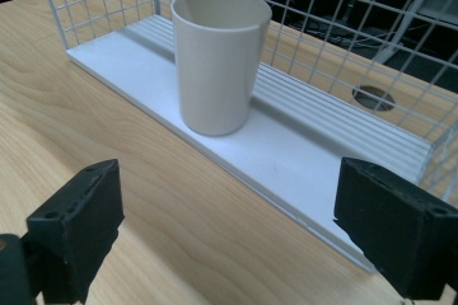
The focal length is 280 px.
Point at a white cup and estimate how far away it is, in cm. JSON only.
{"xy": [227, 19], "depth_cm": 23.0}
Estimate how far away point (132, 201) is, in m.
0.227
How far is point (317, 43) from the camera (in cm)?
40.7
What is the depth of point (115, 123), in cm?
28.4
